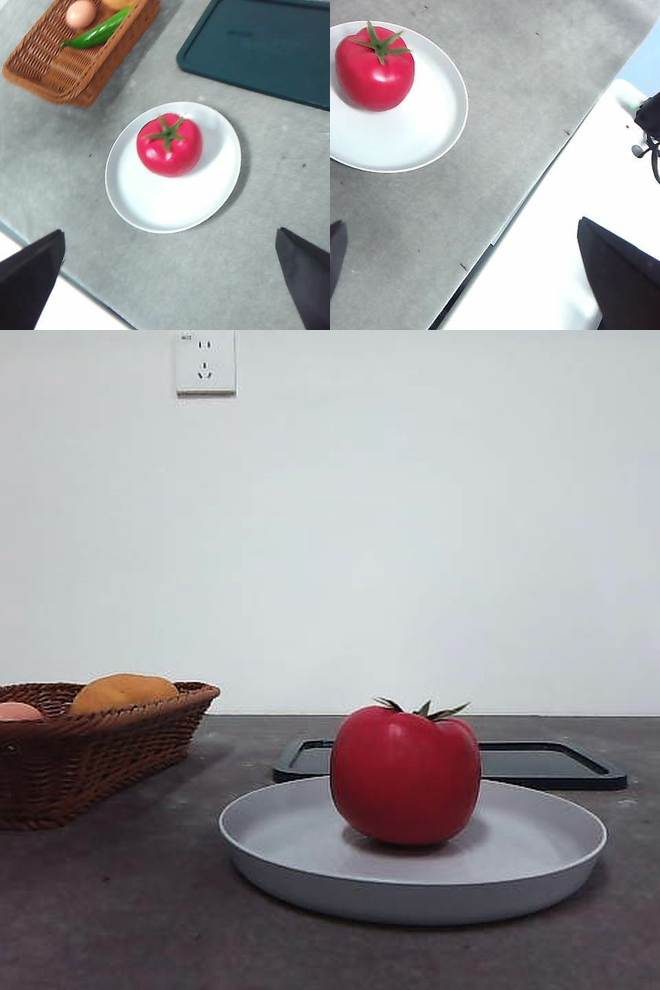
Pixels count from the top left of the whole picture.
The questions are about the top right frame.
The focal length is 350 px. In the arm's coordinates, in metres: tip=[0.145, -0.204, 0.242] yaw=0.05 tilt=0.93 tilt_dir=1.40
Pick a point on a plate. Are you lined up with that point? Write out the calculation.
Plate: pixel (404, 139)
Going straight down, the gripper lands at: (395, 305)
Error right in the picture ≈ -0.006 m, after correcting for the viewing angle (in raw pixels, the point is right of the landing spot)
Error up in the picture ≈ 0.160 m
Picture right, in the arm's axes = (cos(yaw), sin(yaw)) = (cos(0.05), sin(0.05)) = (0.999, 0.050)
Picture up, in the arm's axes = (-sin(yaw), cos(yaw)) = (-0.050, 0.999)
Move = error right · picture right + error up · picture up = -0.006 · (0.999, 0.050) + 0.160 · (-0.050, 0.999) = (-0.014, 0.160) m
Target = tip + move = (0.145, -0.204) + (-0.014, 0.160) = (0.131, -0.044) m
Length of the move = √((-0.014)² + 0.160²) = 0.161 m
Lined up (within 0.02 m)? 0.161 ≥ 0.02, so no
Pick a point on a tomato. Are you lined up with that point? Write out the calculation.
Tomato: pixel (376, 69)
Going straight down, the gripper lands at: (395, 305)
Error right in the picture ≈ -0.044 m
Error up in the picture ≈ 0.190 m
Picture right, in the arm's axes = (cos(yaw), sin(yaw)) = (cos(0.05), sin(0.05)) = (0.999, 0.050)
Picture up, in the arm's axes = (-sin(yaw), cos(yaw)) = (-0.050, 0.999)
Move = error right · picture right + error up · picture up = -0.044 · (0.999, 0.050) + 0.190 · (-0.050, 0.999) = (-0.053, 0.188) m
Target = tip + move = (0.145, -0.204) + (-0.053, 0.188) = (0.092, -0.016) m
Length of the move = √((-0.053)² + 0.188²) = 0.195 m
Lined up (within 0.02 m)? 0.195 ≥ 0.02, so no
